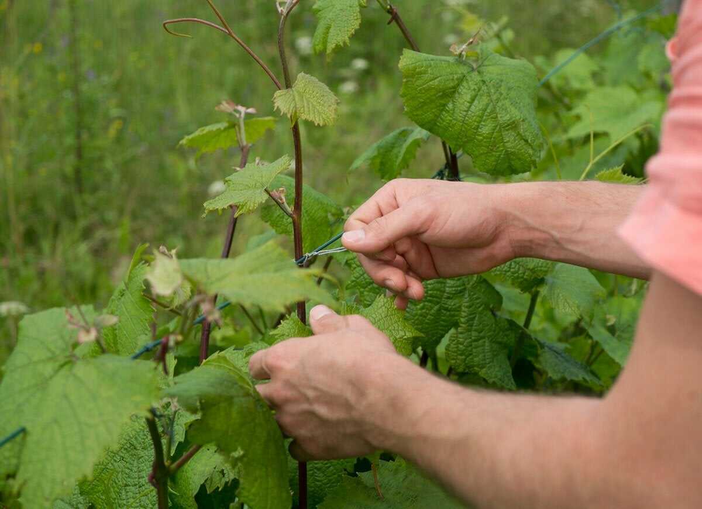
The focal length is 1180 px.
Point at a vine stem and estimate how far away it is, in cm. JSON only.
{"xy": [225, 254], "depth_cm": 120.7}
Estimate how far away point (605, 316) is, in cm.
137.2
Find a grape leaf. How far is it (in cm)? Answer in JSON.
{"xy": [257, 278], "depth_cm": 83.1}
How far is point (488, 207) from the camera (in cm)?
106.3
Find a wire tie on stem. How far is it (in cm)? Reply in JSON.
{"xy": [320, 250], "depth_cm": 112.0}
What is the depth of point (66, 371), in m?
0.84
